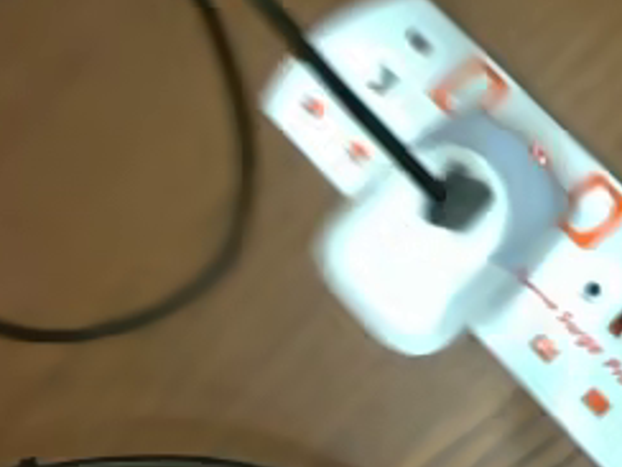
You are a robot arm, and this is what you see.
In this photo, of the spot at (98, 236) and the spot at (447, 169), the one closer to the camera is the spot at (447, 169).
The camera depth at the spot at (523, 299) is 9.9 in.
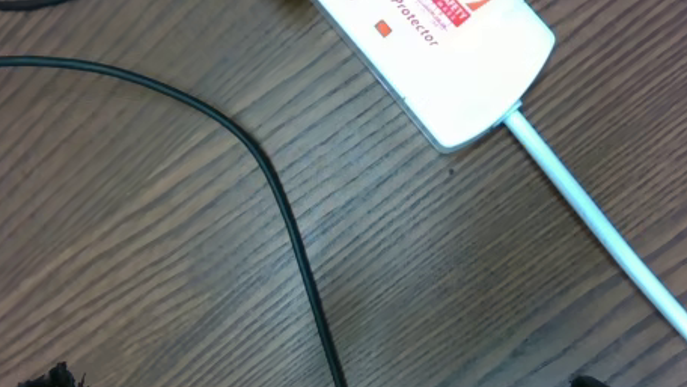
In this photo, of the spot at (18, 101) and the spot at (653, 282), the one closer to the camera is the spot at (653, 282).
The camera depth at the spot at (175, 107) is 9.8 in.
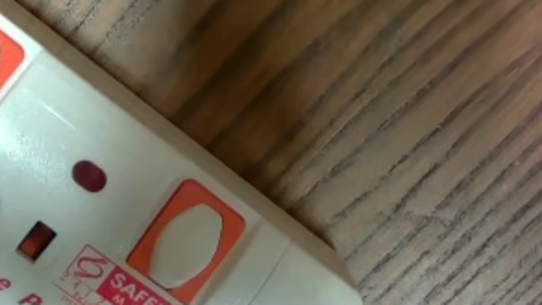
The camera depth at the spot at (245, 93) is 5.3 in.
